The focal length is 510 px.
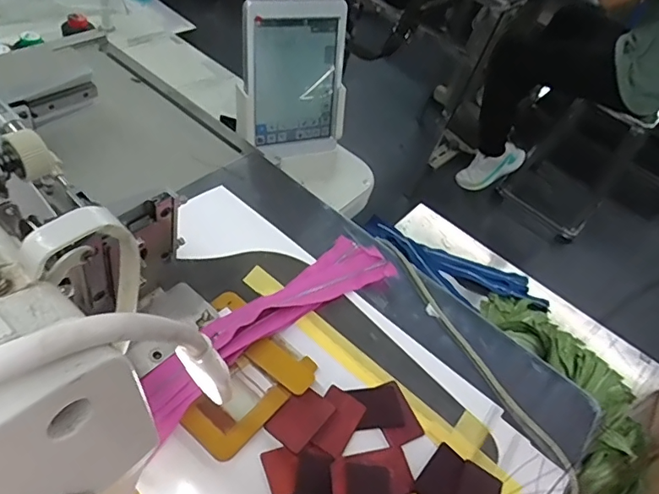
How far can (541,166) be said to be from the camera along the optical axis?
2.225 meters

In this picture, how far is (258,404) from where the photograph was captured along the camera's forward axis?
40.2 centimetres

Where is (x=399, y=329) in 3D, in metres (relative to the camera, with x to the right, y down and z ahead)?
(0.066, 0.079, 0.487)

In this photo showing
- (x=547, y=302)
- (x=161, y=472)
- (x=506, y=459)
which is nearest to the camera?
(x=161, y=472)

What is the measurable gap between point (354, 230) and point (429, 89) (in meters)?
2.238

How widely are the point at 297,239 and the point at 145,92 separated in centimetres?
30.6

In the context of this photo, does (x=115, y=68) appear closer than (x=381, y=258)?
No

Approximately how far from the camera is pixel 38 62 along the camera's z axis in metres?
0.662

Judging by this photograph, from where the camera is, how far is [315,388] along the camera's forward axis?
1.399 ft

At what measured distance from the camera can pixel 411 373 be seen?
18.26 inches

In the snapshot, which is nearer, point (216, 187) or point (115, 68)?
point (216, 187)

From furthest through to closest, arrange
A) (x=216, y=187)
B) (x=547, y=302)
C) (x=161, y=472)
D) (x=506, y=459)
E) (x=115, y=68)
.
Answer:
1. (x=547, y=302)
2. (x=115, y=68)
3. (x=216, y=187)
4. (x=506, y=459)
5. (x=161, y=472)

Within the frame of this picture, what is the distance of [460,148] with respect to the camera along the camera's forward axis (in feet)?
7.438

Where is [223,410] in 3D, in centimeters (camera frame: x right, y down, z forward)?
(-8.3, 12.8, 39.2)

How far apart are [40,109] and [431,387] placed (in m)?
0.473

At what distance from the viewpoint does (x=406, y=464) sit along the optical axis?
0.400m

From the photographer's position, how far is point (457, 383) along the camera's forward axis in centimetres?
46.5

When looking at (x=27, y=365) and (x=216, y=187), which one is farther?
(x=216, y=187)

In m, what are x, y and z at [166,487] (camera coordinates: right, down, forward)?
(-0.113, 0.168, 0.346)

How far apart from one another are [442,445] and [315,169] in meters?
0.476

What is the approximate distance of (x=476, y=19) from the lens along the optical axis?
233.7 cm

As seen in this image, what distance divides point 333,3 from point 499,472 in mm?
594

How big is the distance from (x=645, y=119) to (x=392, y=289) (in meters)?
1.652
